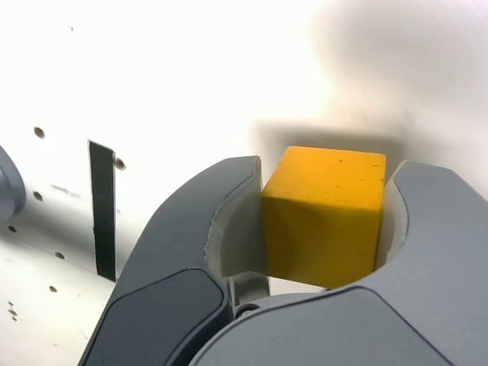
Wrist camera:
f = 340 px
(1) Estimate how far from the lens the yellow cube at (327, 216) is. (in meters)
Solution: It's 0.106m away.
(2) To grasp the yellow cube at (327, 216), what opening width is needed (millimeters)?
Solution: Just about 37mm.
